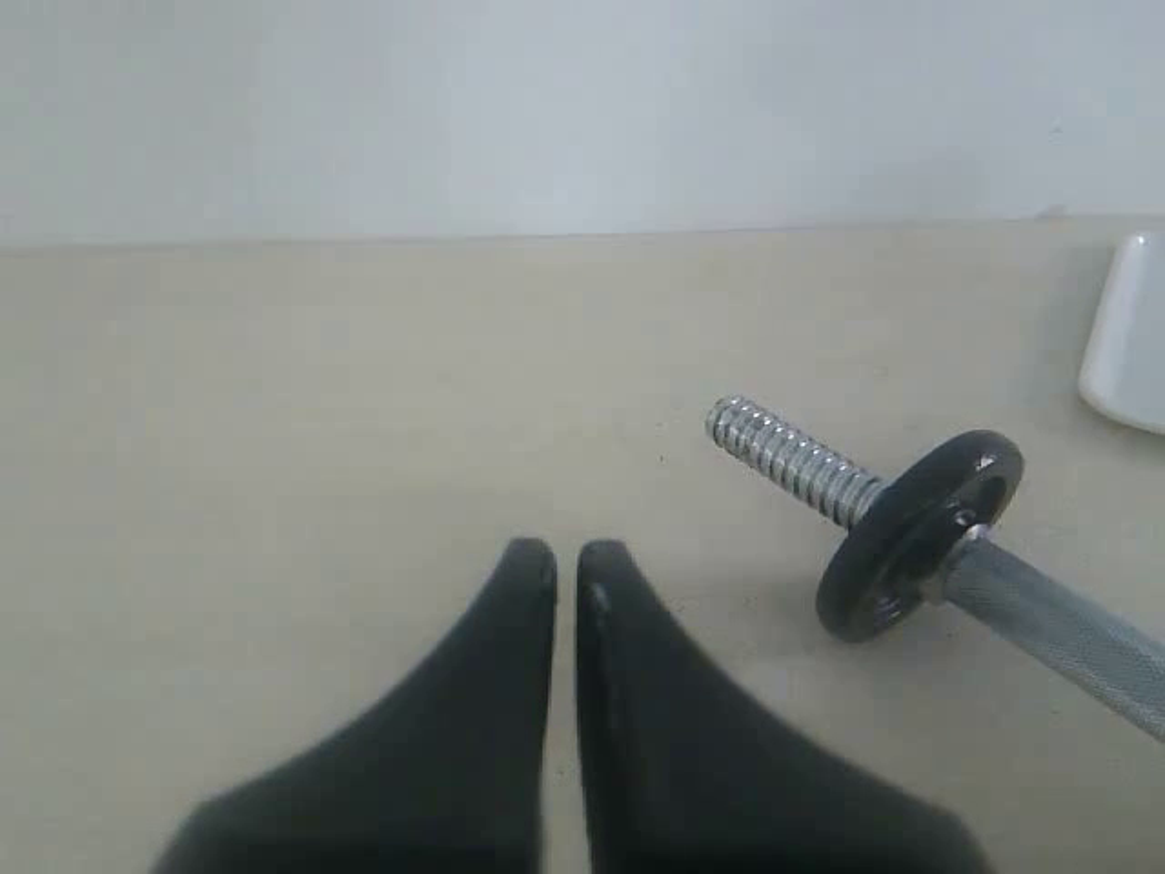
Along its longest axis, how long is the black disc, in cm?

9.2 cm

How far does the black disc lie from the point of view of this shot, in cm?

30.3 cm

